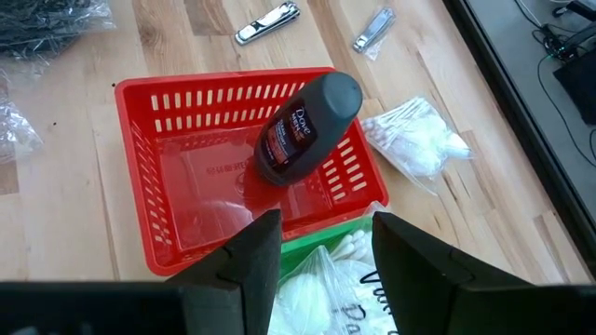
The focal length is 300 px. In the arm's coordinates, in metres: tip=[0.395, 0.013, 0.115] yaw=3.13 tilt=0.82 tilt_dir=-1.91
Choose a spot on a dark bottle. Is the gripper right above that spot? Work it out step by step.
Dark bottle: at (303, 130)
Going straight down, the gripper lands at: (255, 258)
Gap right in the image ≈ 0.005 m
Gap up in the image ≈ 0.061 m
Image right, in the arm's axes = (cos(yaw), sin(yaw)) = (cos(3.13), sin(3.13)) = (-1.000, 0.012)
Image up, in the arm's axes = (-sin(yaw), cos(yaw)) = (-0.012, -1.000)
Move = gap right × image right + gap up × image up = 0.005 × (-1.000, 0.012) + 0.061 × (-0.012, -1.000) = (-0.006, -0.061) m
New position = tip + move = (0.395, 0.013) + (-0.006, -0.061) = (0.389, -0.048) m
Distance to move = √((-0.006)² + (-0.061)²) = 0.061 m
Lined up (within 0.02 m)? 0.061 ≥ 0.02, so no
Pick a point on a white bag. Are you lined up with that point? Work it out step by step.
White bag: at (321, 274)
Going straight down, the gripper lands at: (255, 258)
Gap right in the image ≈ 0.026 m
Gap up in the image ≈ -0.014 m
Image right, in the arm's axes = (cos(yaw), sin(yaw)) = (cos(3.13), sin(3.13)) = (-1.000, 0.012)
Image up, in the arm's axes = (-sin(yaw), cos(yaw)) = (-0.012, -1.000)
Move = gap right × image right + gap up × image up = 0.026 × (-1.000, 0.012) + (-0.014) × (-0.012, -1.000) = (-0.026, 0.014) m
New position = tip + move = (0.395, 0.013) + (-0.026, 0.014) = (0.369, 0.027) m
Distance to move = √((-0.026)² + 0.014²) = 0.030 m
Lined up (within 0.02 m)? 0.030 ≥ 0.02, so no
